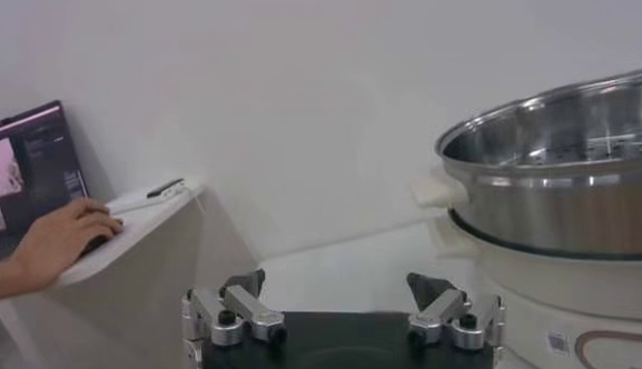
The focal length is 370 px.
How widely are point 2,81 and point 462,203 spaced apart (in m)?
0.925

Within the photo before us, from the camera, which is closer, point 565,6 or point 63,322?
point 565,6

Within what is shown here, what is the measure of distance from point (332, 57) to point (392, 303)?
1.419 ft

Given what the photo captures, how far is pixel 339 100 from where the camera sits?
0.685m

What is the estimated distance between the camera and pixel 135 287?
886mm

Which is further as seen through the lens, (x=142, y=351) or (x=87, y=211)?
(x=142, y=351)

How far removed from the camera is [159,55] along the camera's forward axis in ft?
2.296

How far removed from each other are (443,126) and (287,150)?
0.300 meters

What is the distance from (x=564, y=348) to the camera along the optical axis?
1.031 ft

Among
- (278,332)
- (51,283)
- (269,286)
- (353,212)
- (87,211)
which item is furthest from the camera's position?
(353,212)

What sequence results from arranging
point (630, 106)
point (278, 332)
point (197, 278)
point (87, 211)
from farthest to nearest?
point (197, 278), point (87, 211), point (630, 106), point (278, 332)

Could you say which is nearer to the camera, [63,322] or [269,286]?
[269,286]

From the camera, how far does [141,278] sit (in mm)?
874

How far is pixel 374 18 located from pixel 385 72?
93 mm

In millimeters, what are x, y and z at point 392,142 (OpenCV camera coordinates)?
(136, -79, 697)

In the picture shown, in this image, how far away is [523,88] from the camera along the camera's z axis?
2.089ft

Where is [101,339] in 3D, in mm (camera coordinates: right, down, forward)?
(-578, 409, 956)

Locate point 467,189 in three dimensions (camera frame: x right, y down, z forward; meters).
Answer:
(0.135, 0.005, 0.335)

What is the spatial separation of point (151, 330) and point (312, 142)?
64.7cm

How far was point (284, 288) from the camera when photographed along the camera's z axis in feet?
2.194

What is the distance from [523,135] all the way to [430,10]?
29.0 cm

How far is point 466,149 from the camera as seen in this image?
451mm

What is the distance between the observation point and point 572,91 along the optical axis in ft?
1.426
